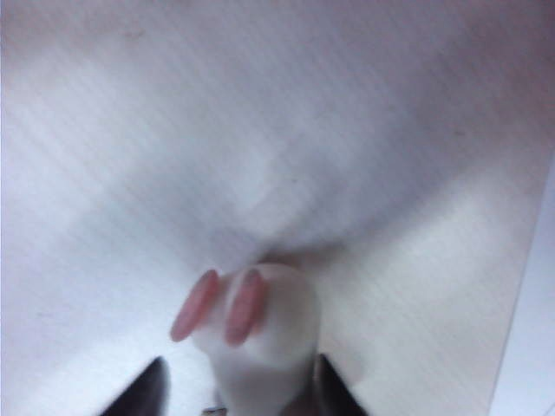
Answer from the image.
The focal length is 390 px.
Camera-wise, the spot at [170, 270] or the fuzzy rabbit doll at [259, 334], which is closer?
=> The fuzzy rabbit doll at [259, 334].
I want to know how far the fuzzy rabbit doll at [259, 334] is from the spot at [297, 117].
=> ~57 millimetres.
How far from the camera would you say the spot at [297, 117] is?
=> ~107 millimetres.
